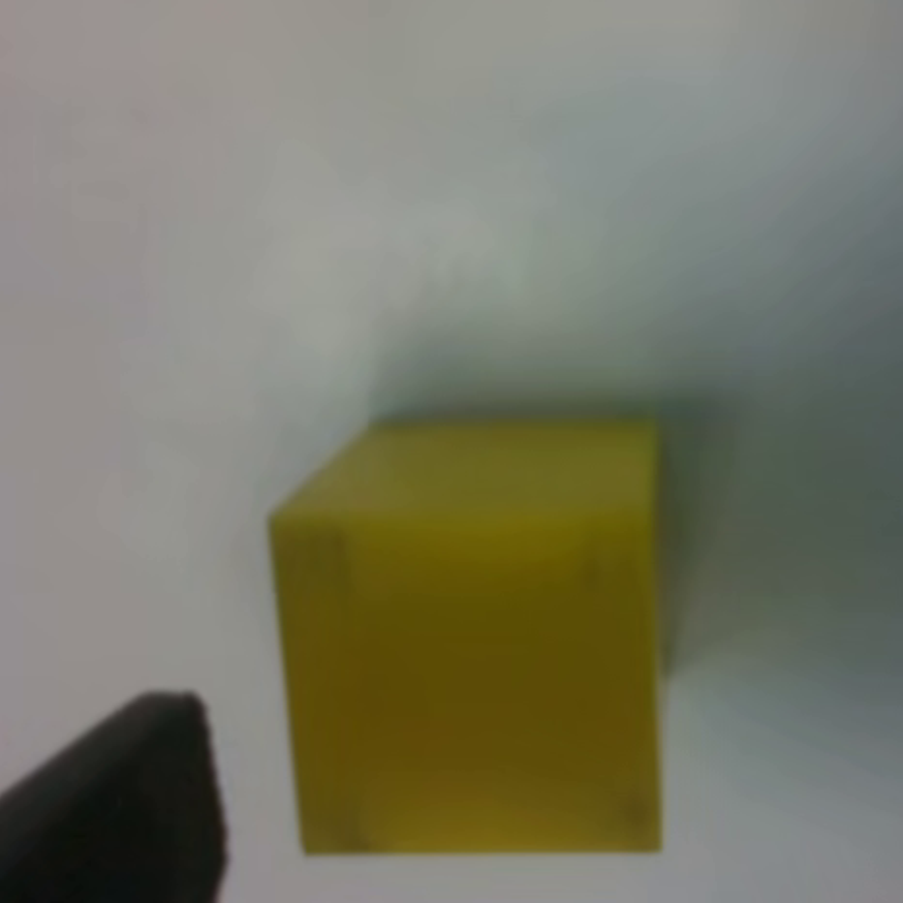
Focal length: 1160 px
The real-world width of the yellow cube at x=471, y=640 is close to 1.6 inches.
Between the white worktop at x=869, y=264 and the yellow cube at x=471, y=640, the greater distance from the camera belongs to the white worktop.
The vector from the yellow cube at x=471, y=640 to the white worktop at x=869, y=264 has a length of 2.6 inches.
